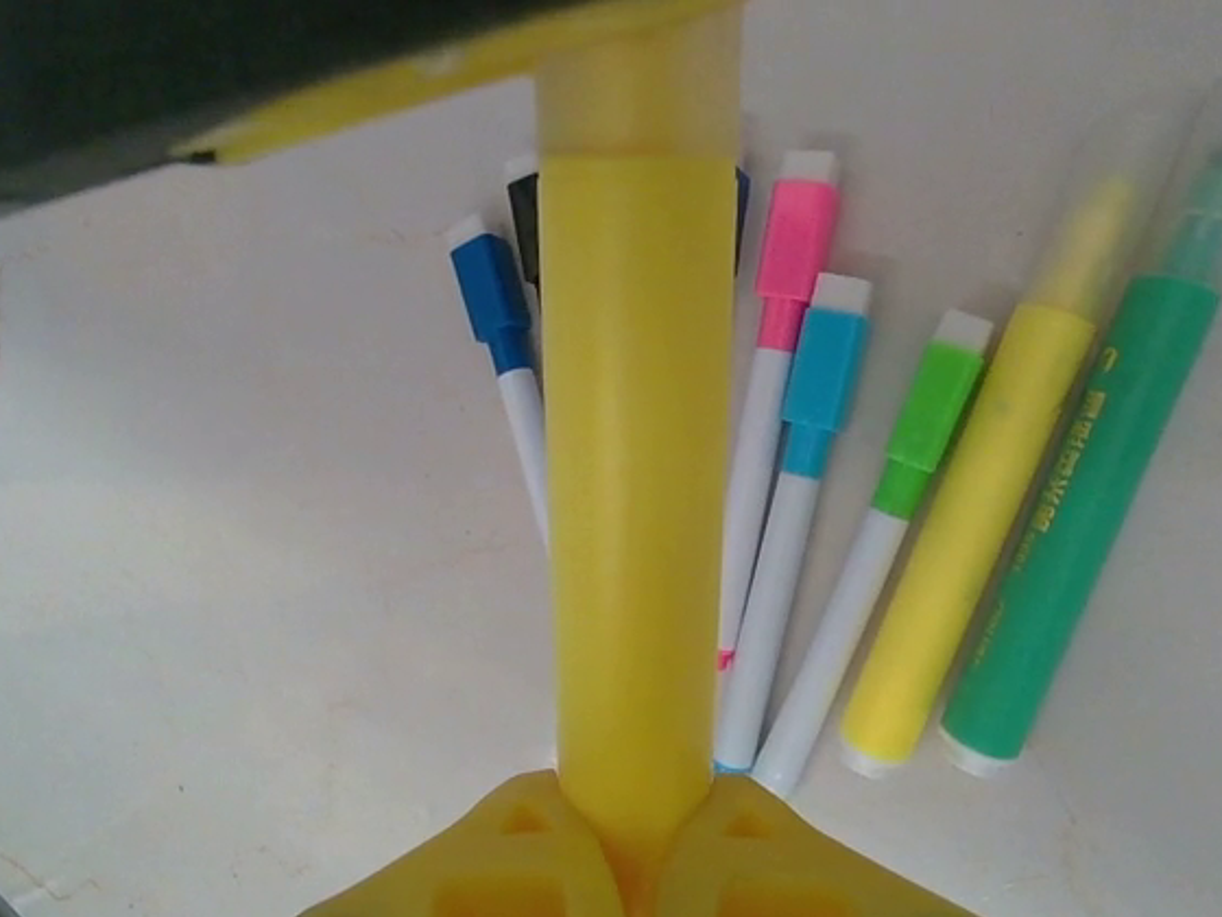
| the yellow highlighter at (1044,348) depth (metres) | 0.158 |
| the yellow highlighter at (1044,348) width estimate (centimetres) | 1.5 |
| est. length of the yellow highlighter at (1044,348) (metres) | 0.140 |
